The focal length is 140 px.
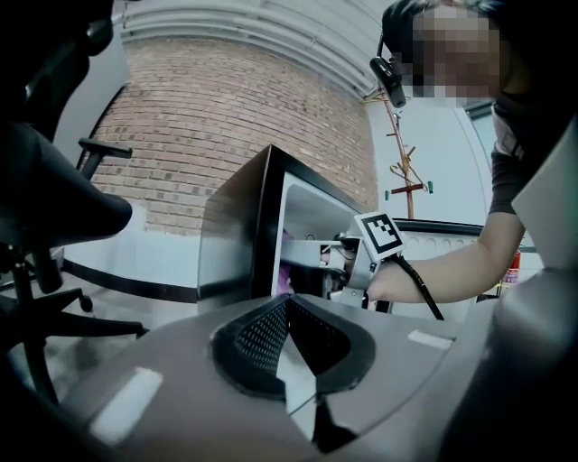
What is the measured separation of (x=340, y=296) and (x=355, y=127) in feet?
5.992

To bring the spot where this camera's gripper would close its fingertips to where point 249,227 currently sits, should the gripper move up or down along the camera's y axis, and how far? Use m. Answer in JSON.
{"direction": "up", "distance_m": 0.055}

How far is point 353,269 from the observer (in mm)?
144

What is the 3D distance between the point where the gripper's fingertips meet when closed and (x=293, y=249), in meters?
0.069

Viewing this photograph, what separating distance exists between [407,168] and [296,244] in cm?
85.6

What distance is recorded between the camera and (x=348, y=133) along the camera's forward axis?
1199 mm

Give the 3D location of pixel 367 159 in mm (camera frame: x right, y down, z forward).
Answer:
(870, -793, 1318)

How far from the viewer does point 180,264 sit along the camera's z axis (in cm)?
59.0

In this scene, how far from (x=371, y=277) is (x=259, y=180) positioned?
16.1cm

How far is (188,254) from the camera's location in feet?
2.017

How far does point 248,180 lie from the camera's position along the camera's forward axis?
0.438ft

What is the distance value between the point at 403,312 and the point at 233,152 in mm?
1067

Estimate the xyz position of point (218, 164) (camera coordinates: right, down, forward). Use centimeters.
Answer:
(-41.2, -37.5, 69.2)

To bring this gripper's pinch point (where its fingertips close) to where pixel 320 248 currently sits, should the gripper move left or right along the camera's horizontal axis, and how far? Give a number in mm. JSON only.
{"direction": "right", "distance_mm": 31}

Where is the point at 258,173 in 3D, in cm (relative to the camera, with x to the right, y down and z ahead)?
(-2.8, -5.1, 11.8)

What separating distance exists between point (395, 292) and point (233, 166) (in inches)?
34.66

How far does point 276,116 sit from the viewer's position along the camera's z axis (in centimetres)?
85.5

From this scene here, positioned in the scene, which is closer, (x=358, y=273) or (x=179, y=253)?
(x=358, y=273)

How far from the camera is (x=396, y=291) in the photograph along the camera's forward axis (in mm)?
153

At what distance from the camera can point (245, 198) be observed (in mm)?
133

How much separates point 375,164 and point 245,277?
73.13 inches

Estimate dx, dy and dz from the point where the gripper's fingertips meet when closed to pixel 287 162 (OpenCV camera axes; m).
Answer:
(-0.010, -0.118, 0.014)

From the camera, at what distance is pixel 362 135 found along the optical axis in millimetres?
1320

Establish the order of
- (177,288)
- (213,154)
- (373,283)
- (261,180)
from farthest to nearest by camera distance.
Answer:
1. (213,154)
2. (177,288)
3. (373,283)
4. (261,180)

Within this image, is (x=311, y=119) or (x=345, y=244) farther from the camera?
(x=311, y=119)

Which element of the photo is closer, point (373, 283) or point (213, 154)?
point (373, 283)

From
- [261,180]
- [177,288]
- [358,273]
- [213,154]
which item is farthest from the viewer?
[213,154]
